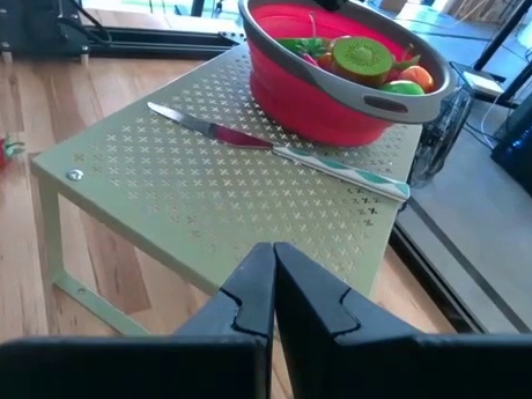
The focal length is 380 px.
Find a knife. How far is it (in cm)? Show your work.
Position in the image: (392, 189)
Edge pixels: (150, 108), (410, 194)
Size in the image = √((410 − 150)² + (194 − 108)²) = 274 px
Physical size ≈ 22.7 cm
Depth = focal length × physical size ÷ size in the image = 380 × 22.7 ÷ 274 = 31.5 cm
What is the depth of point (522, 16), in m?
3.018
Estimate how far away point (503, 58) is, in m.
3.610
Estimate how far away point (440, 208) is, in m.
2.054
